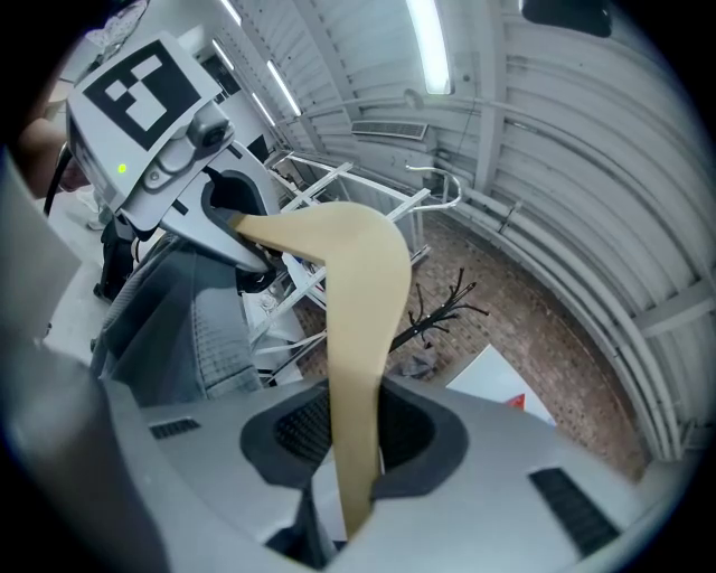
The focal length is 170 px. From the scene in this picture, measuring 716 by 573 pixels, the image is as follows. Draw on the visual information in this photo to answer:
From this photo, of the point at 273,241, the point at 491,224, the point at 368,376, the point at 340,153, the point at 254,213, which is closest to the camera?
the point at 368,376

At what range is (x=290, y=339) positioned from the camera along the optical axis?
1211 mm

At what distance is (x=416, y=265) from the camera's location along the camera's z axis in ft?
4.91

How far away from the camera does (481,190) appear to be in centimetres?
117.8

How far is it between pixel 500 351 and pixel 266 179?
5.031ft

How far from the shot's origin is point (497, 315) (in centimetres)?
110.0

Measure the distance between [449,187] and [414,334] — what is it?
1.47 m

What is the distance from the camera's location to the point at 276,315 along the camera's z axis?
89.6cm

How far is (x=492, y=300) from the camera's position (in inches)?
45.46

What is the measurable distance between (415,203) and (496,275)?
974mm

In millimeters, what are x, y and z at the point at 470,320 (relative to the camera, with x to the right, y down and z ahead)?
(860, 262, 1162)

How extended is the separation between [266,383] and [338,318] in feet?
5.59

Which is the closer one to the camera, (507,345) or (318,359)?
(507,345)

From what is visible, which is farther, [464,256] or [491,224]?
[464,256]

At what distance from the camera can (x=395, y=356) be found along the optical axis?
1241 millimetres

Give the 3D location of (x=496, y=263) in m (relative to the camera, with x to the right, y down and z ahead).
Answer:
(1.213, -0.207, 1.256)

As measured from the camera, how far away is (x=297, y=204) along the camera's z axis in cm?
141.9

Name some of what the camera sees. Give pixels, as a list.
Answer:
- hanger (358, 336)
